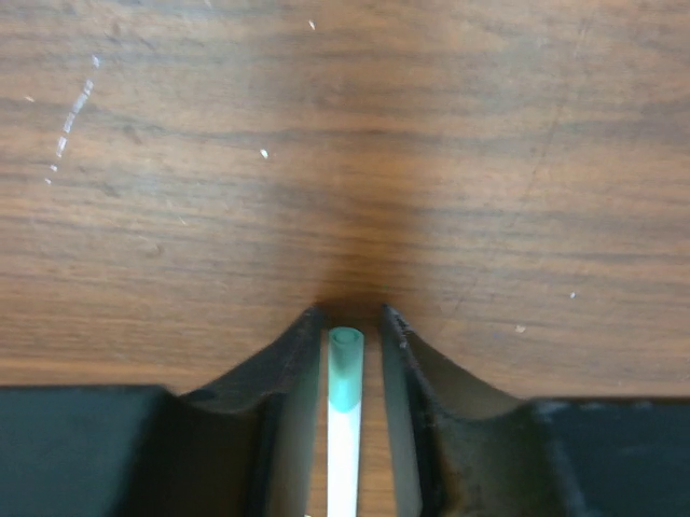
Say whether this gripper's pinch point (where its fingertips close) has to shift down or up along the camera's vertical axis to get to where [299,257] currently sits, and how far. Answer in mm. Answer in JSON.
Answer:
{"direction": "up", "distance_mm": 20}

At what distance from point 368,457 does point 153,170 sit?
14.3 cm

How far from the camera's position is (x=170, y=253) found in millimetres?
144

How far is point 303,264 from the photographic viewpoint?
144mm

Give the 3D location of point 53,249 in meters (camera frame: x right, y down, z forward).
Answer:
(-0.104, -0.005, 0.145)

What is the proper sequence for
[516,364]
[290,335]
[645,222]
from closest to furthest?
[290,335] → [645,222] → [516,364]

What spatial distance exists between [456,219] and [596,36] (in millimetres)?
61

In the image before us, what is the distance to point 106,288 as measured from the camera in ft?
0.495

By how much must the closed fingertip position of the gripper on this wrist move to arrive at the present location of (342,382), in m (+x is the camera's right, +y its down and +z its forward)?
(-0.003, 0.026, 0.008)

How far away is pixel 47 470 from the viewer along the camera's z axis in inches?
1.19

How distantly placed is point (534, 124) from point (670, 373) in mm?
113

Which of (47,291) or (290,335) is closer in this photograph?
(290,335)

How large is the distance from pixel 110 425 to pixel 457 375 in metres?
0.068

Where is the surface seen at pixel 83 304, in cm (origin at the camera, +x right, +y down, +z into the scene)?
(-9.9, 1.4, 15.4)

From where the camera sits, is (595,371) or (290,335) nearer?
(290,335)

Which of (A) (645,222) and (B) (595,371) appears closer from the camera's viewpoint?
(A) (645,222)

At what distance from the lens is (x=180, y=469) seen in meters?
0.038

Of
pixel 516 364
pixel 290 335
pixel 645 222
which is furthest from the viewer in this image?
pixel 516 364

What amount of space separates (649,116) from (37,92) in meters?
0.177

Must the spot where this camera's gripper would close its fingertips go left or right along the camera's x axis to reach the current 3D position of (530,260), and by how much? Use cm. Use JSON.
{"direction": "right", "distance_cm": 6.0}

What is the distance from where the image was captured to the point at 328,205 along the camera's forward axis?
134 millimetres

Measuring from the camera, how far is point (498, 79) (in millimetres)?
117

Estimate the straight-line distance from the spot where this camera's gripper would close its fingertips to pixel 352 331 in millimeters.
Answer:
7

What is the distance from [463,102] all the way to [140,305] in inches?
5.07

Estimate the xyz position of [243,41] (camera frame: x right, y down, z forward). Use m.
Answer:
(-0.030, -0.061, 0.115)

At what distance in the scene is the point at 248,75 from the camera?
11.8 cm

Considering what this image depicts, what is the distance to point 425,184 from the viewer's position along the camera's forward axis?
13.0 cm
